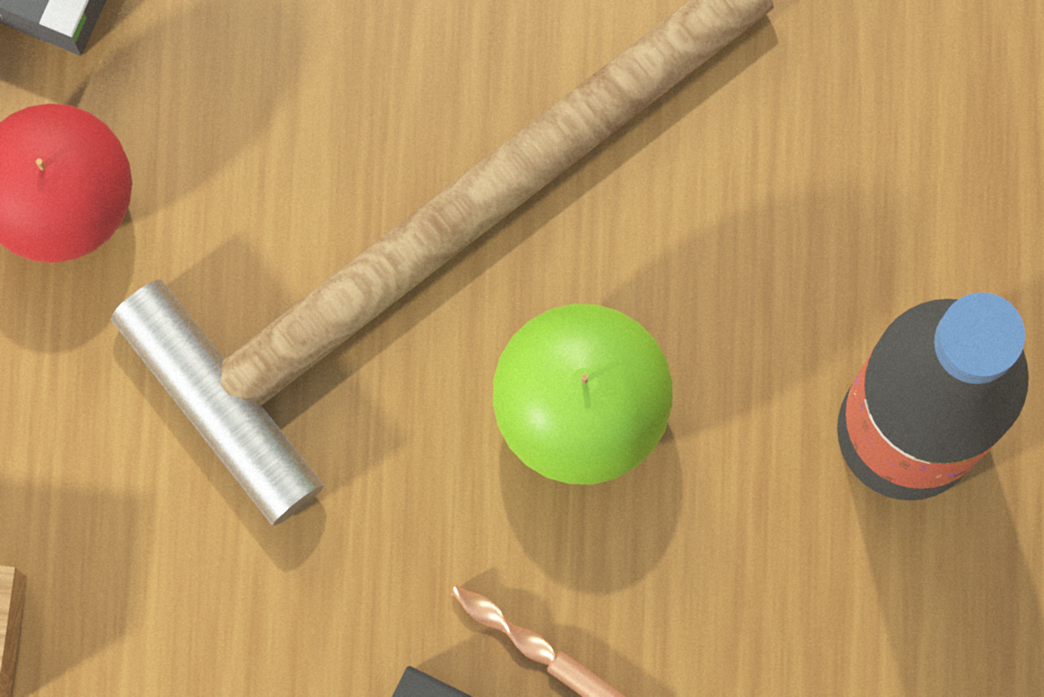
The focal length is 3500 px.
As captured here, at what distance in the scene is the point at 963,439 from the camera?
4.306 ft

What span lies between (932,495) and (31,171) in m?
0.394

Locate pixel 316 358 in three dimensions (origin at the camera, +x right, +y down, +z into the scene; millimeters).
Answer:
(-85, 4, 1451)

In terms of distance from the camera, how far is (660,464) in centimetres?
146.1

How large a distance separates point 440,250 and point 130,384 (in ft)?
0.465

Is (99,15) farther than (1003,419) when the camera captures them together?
Yes

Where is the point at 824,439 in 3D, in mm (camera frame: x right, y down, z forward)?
(126, 38, 1463)

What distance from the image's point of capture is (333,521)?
1.456 metres

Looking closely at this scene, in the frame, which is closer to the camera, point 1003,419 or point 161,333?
point 1003,419

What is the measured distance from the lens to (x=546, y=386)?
1.399 meters

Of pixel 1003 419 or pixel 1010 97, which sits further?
pixel 1010 97

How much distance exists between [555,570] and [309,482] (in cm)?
10.9

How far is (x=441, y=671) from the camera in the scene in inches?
56.93

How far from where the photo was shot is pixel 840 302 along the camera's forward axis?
1.473 meters

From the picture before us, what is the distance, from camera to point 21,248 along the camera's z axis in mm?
1435

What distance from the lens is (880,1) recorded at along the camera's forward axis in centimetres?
149.5

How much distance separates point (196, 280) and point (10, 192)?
3.72 inches
